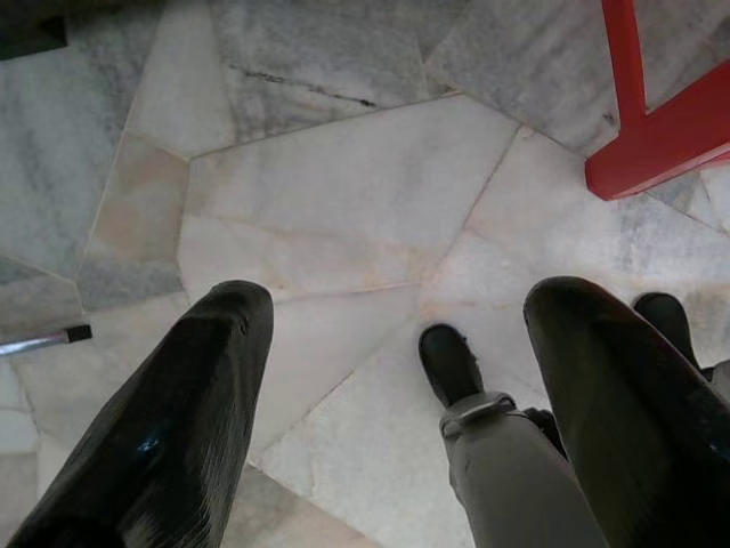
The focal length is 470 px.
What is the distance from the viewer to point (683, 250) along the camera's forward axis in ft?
2.071

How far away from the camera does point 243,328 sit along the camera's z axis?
7.9 cm

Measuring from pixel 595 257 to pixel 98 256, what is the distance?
73.3cm

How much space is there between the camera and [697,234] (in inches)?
24.77

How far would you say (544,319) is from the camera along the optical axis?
3.72 inches

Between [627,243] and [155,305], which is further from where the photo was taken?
[155,305]

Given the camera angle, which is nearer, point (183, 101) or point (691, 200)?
point (691, 200)

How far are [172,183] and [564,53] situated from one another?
0.589m

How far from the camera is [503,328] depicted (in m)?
0.651

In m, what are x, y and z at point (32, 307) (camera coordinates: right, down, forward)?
(-0.532, 0.061, 0.718)

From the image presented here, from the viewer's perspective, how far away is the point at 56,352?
28.22 inches

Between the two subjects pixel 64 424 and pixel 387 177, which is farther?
pixel 64 424

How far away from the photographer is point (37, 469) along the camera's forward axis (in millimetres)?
728

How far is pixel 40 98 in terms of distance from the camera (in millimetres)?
703

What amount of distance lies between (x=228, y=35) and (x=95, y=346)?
0.511 meters

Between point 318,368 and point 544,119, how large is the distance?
47.4 cm

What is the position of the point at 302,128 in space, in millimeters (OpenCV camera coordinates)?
(-99, -202, 666)

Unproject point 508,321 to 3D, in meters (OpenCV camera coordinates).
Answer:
(0.193, 0.074, 0.650)

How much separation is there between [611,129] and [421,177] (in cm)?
26.8

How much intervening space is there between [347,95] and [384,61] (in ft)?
0.233

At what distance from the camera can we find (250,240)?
67.9cm
